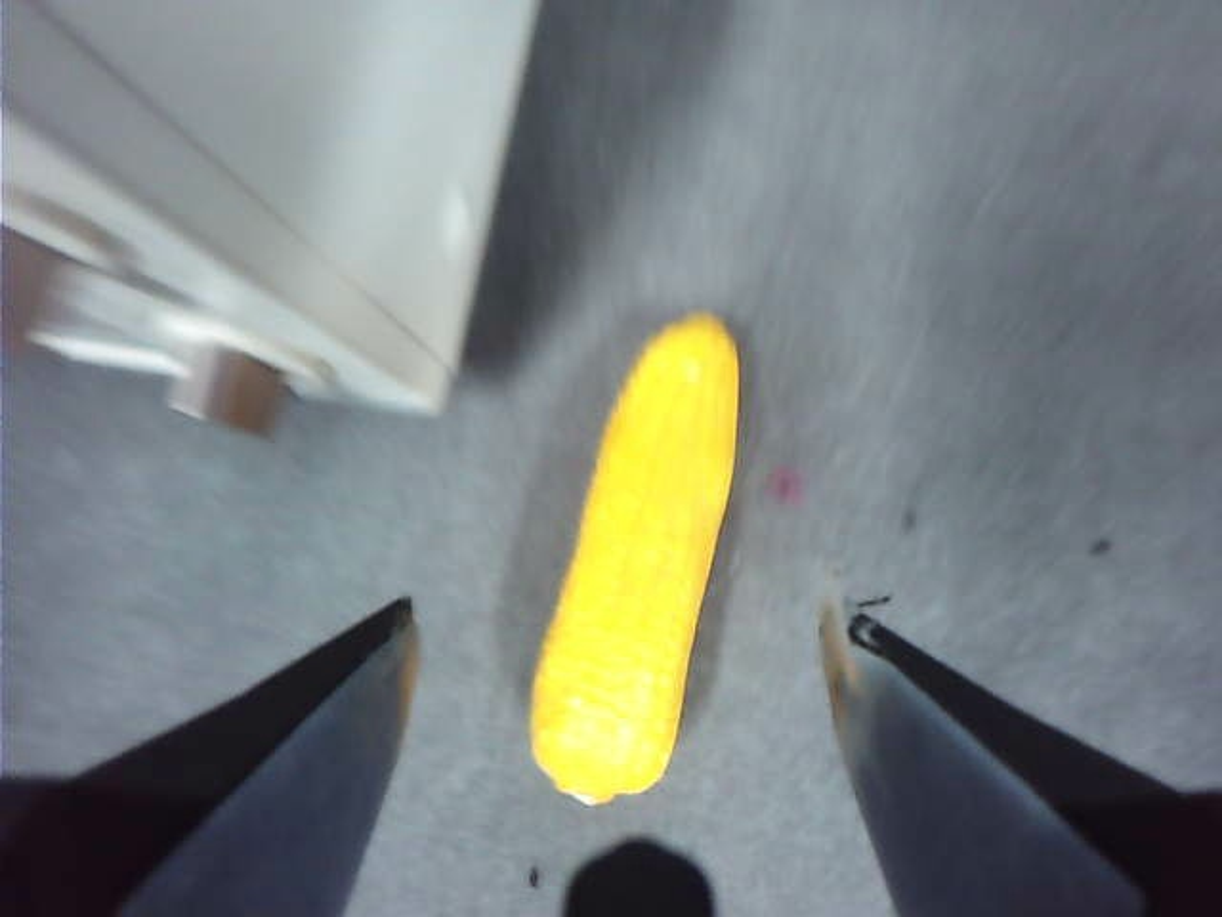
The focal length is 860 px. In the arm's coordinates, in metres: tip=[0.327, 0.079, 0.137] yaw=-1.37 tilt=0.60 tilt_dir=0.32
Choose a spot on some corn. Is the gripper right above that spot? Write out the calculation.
Corn: at (638, 543)
Spot straight below the gripper: (648, 632)
Gap right in the picture ≈ -0.002 m
Gap up in the picture ≈ 0.023 m
Picture right, in the arm's axes = (cos(yaw), sin(yaw)) = (cos(-1.37), sin(-1.37)) = (0.199, -0.980)
Picture up, in the arm's axes = (-sin(yaw), cos(yaw)) = (0.980, 0.199)
Move = gap right × picture right + gap up × picture up = -0.002 × (0.199, -0.980) + 0.023 × (0.980, 0.199) = (0.022, 0.007) m
Target = tip + move = (0.327, 0.079) + (0.022, 0.007) = (0.349, 0.086) m
Distance to move = √(0.022² + 0.007²) = 0.023 m
Lined up (within 0.02 m)? 0.023 ≥ 0.02, so no
